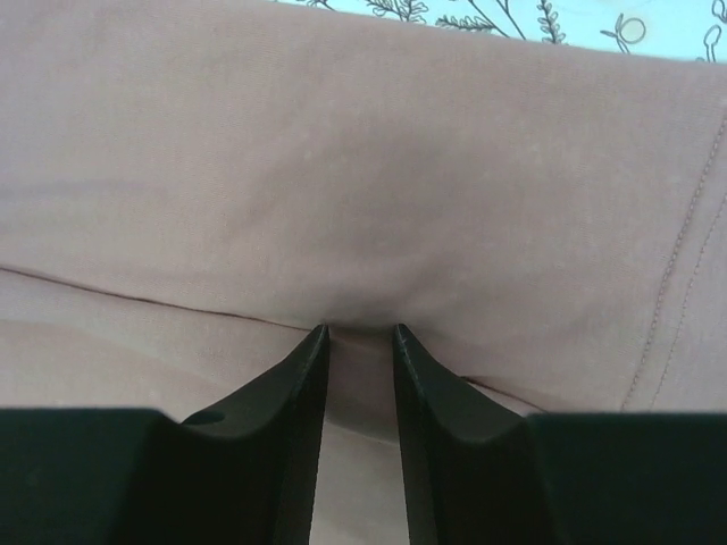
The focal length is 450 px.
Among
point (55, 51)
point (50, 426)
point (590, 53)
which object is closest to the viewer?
point (50, 426)

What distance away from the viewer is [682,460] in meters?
0.032

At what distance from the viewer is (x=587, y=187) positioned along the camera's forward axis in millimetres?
136

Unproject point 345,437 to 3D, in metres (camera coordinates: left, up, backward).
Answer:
(0.006, -0.057, -0.159)

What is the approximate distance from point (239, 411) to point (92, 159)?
0.136 meters

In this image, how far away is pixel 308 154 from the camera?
5.91 inches

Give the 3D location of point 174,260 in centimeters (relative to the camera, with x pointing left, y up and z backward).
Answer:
(7.0, 0.6, -16.4)

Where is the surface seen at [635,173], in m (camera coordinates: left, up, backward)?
(-0.082, 0.031, -0.133)

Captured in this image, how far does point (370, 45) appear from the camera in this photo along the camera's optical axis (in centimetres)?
14.2

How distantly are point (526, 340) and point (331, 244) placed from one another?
72mm

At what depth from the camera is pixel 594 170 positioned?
135 mm

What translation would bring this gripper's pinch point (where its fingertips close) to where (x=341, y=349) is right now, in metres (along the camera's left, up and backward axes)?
(0.006, -0.006, -0.006)

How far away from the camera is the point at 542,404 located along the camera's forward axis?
0.147 m

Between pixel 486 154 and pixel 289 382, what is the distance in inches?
3.68

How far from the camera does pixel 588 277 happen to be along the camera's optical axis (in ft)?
0.457

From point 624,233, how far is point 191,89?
15.1 centimetres

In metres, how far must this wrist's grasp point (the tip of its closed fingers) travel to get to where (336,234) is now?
0.035

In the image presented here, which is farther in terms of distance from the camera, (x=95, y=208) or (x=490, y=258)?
(x=95, y=208)

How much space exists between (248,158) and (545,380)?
0.125 meters

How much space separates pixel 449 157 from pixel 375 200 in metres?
0.027

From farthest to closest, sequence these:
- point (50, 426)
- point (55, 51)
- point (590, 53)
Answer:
point (55, 51)
point (590, 53)
point (50, 426)

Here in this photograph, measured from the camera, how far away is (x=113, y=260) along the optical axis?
169 millimetres

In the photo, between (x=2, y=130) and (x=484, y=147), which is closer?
(x=484, y=147)

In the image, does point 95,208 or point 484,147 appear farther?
point 95,208

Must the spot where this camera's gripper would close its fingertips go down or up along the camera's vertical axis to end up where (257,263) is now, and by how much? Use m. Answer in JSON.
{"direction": "up", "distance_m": 0.024}

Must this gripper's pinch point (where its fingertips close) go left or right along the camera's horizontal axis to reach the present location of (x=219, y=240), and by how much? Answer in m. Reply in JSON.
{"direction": "left", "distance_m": 0.050}

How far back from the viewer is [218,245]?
0.525 feet
